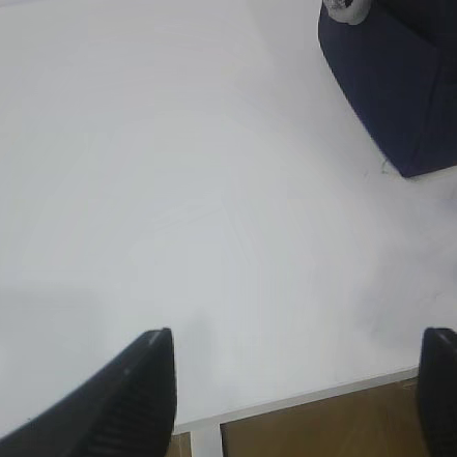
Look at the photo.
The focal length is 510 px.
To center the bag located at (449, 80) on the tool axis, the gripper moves 105 mm to the right and 44 mm up.
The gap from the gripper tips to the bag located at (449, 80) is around 282 mm.
